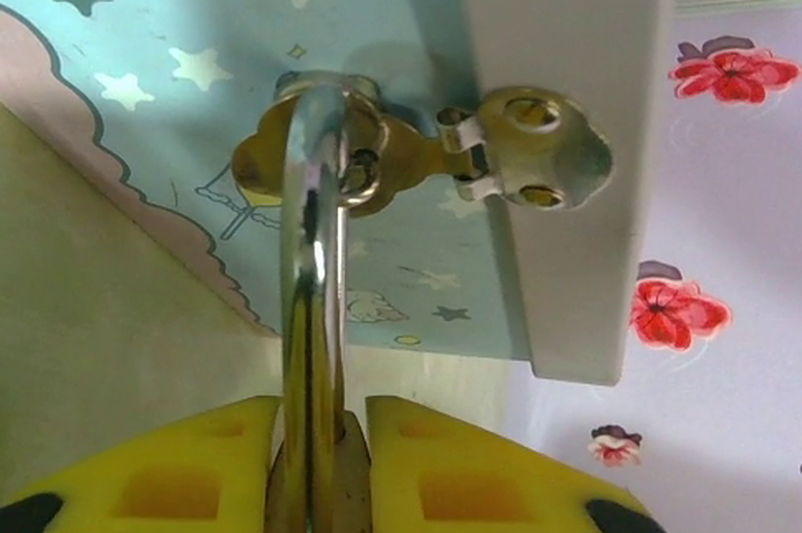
planar gripper move to the padlock near <312, 287> (millimeters; count left and down as positive) = [1, -31]
